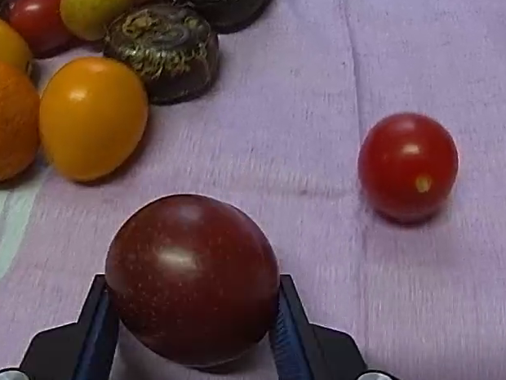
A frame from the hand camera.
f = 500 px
Question: After rotating the image 180 degrees, would the dark red fruit at [189, 267] be shown higher than the small red tomato at [406, 153]?
Answer: Yes

Question: If a sideways scanning beam hits the small red tomato at [406, 153] after the dark red fruit at [189, 267], is it travelling toward the left or right?
Answer: Right

Question: Sliding a ruler held flat across the picture from its bottom edge upward, which of the dark red fruit at [189, 267] or the small red tomato at [406, 153] does the ruler reach first?
Answer: The dark red fruit

Question: From the camera's view, would pushing the small red tomato at [406, 153] on its right side make it slide toward the dark red fruit at [189, 267]?
Answer: Yes

